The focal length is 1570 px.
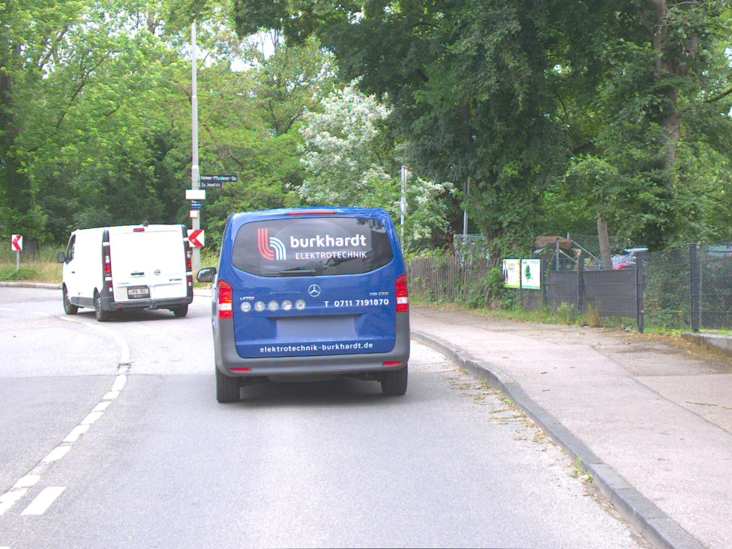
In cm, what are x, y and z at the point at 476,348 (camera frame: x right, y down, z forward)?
(135, 89, 1904)

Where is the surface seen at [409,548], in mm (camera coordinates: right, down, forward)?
(220, 1376, 7921)

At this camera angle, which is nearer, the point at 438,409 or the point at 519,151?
the point at 438,409

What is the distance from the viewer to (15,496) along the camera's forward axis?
31.7 feet

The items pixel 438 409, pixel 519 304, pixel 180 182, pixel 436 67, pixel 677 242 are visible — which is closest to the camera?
pixel 438 409

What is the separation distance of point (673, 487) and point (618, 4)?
1710 cm

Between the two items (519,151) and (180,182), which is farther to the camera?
(180,182)

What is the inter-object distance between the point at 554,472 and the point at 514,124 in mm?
17106

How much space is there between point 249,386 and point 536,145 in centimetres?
1433

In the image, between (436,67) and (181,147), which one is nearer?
(436,67)

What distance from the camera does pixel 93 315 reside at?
3258 centimetres

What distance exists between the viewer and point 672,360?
56.1 feet

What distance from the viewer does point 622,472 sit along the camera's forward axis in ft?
31.9

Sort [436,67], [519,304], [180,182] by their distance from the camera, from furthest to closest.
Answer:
[180,182], [436,67], [519,304]

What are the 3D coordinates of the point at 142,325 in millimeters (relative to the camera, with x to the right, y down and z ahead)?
(-4044, 917, 28380)

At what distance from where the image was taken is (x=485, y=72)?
85.9 ft

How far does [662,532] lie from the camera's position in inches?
309

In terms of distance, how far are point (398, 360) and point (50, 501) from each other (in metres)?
5.15

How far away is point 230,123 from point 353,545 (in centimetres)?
4820

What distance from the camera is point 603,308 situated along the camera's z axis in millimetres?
23435

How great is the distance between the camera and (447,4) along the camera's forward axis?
29.7 metres

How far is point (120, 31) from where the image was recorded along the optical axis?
52.7 meters

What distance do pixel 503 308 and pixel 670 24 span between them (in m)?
5.80
